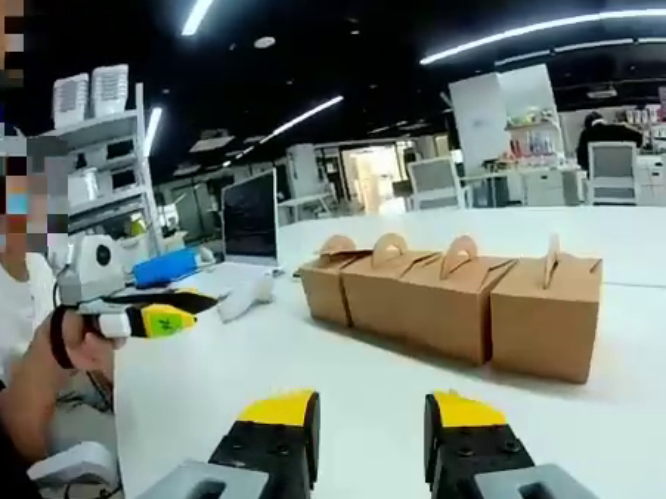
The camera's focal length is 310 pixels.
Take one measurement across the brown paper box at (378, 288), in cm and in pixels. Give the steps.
True span ≈ 13.4 cm
Opposite edges: (361, 330), (401, 236)
Span in pixels = √((401 - 361)² + (330 - 236)²) = 102 px
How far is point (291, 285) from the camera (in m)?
0.657
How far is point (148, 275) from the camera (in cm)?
95.4
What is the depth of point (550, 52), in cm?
353.1
